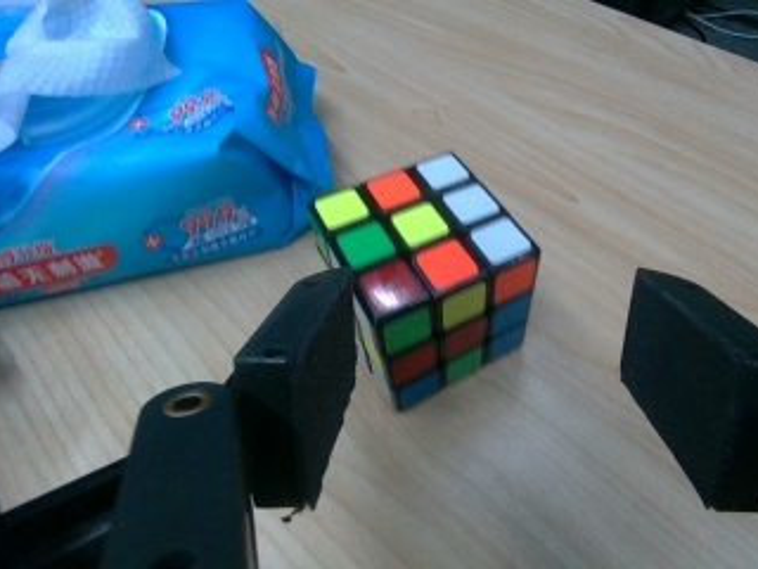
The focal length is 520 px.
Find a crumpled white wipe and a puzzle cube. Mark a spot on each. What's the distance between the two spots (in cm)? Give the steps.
Crumpled white wipe: at (55, 60), depth ~ 19.1 cm
Puzzle cube: at (437, 269), depth ~ 15.2 cm
Gap across the image ~ 16.4 cm
Depth gap = 19.1 - 15.2 = 3.9 cm
Total distance = sqrt(gap across the image**2 + depth gap**2) = sqrt(16.4**2 + 3.9**2) = 16.9 cm
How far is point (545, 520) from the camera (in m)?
0.160
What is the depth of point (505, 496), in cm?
16.4
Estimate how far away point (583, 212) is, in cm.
24.6
